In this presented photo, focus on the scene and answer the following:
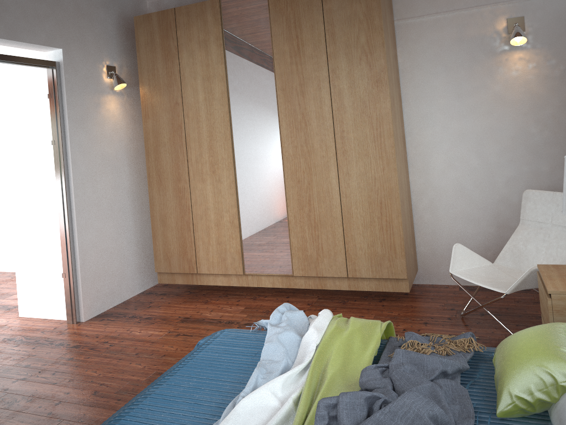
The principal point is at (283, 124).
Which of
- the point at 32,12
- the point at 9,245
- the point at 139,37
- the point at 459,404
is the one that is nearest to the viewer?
the point at 459,404

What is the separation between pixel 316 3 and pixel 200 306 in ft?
8.53

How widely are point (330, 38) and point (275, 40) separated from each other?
45 cm

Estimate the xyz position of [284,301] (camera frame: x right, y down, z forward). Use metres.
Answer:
(0.01, 1.42, 3.89)

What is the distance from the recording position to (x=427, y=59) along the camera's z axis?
13.0ft

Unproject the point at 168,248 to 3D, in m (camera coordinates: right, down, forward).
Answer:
(-1.00, 1.08, 4.23)

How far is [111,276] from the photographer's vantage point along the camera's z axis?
13.6 feet

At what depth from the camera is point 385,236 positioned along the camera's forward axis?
3517mm

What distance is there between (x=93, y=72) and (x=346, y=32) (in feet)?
7.25

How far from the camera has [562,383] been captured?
1.56 metres

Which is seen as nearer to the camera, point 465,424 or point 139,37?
point 465,424

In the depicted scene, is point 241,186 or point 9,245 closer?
point 241,186

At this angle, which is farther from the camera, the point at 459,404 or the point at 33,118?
the point at 33,118

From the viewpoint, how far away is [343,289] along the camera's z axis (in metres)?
3.67

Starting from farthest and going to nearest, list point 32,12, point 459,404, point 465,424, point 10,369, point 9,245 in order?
point 9,245 → point 32,12 → point 10,369 → point 459,404 → point 465,424

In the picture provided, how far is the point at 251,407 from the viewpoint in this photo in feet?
5.68

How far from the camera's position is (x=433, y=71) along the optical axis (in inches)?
155

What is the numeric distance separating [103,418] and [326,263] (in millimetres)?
1816

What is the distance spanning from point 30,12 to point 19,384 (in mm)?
2534

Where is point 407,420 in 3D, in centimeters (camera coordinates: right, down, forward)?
(36, 85, 139)

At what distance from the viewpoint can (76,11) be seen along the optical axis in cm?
406

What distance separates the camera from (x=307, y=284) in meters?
3.78

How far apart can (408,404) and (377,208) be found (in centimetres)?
216
